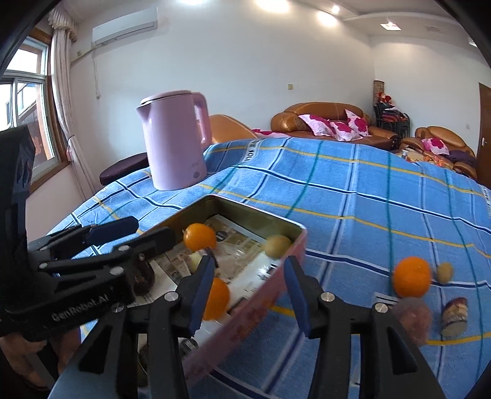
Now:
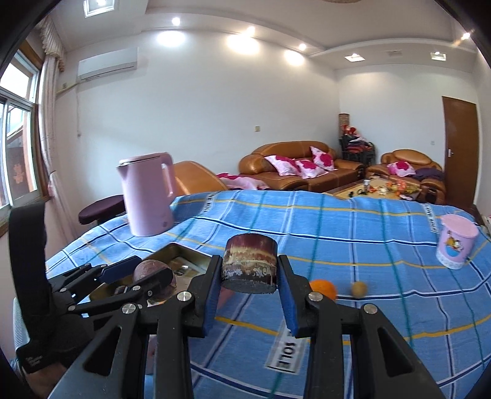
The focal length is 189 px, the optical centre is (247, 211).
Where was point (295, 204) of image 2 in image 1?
[360, 159]
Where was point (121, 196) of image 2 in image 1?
[146, 153]
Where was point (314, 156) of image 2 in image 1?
[348, 119]
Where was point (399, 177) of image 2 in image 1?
[433, 154]
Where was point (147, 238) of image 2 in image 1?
[173, 191]
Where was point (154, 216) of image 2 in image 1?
[183, 165]
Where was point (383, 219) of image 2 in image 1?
[449, 193]
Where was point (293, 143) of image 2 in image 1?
[327, 104]
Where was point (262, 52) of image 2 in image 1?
[292, 11]
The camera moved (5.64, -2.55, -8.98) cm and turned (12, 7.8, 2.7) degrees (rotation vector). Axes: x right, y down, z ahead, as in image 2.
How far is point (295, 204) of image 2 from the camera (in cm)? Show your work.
Match in image 1: (360, 159)
Lens distortion: too large to triangulate
Estimated depth ≈ 44.7 cm
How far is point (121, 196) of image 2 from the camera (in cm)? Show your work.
Match in image 1: (146, 153)
Lens distortion: too large to triangulate
Estimated depth ≈ 163.4 cm
